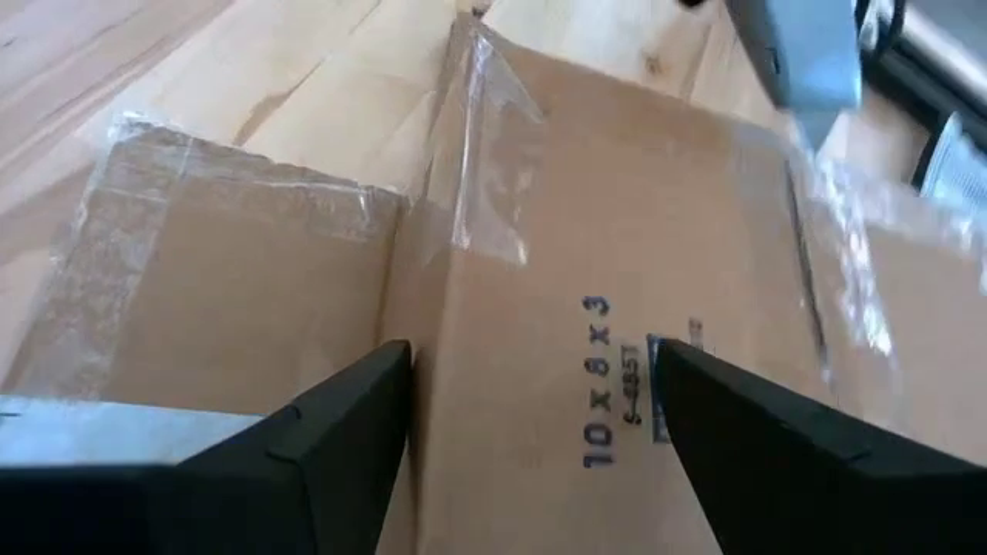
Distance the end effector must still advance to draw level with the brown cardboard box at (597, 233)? Approximately 21 mm.
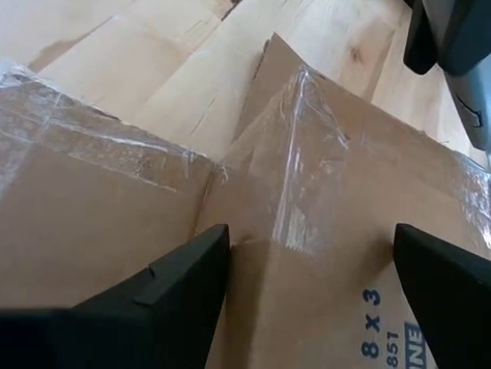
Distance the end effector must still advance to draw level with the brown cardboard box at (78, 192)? Approximately 40 mm.
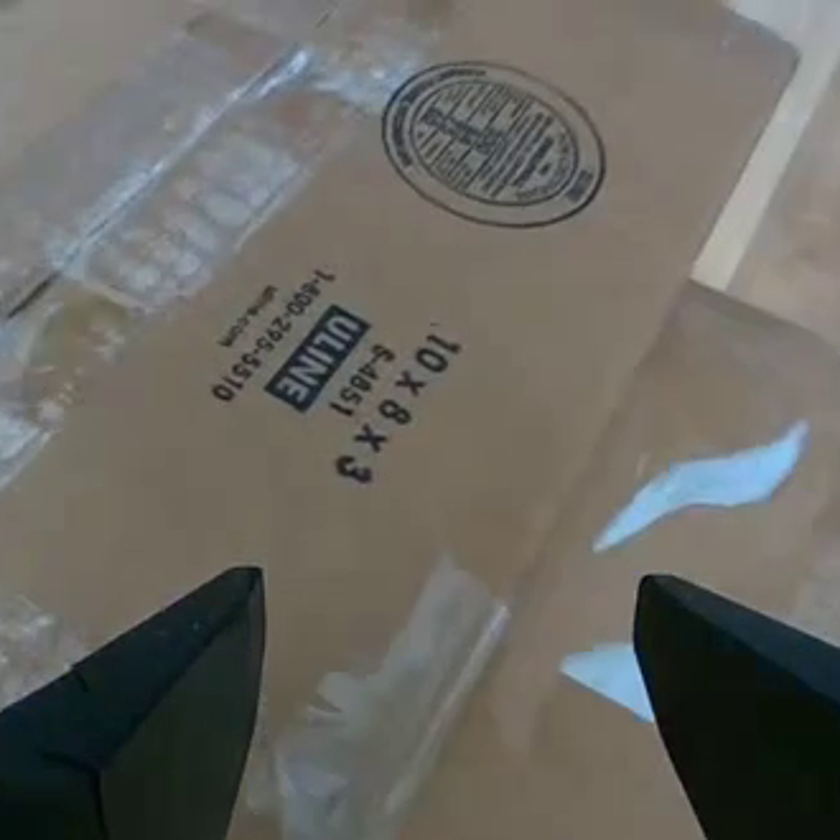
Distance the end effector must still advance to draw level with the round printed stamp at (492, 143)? Approximately 114 mm.
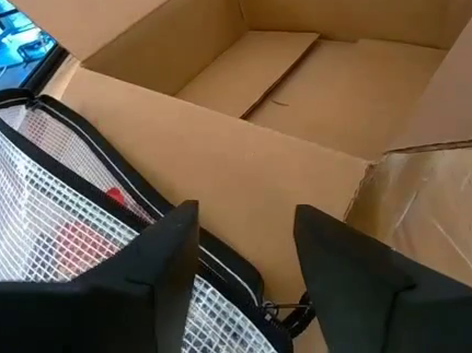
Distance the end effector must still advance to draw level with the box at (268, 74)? Approximately 272 mm.
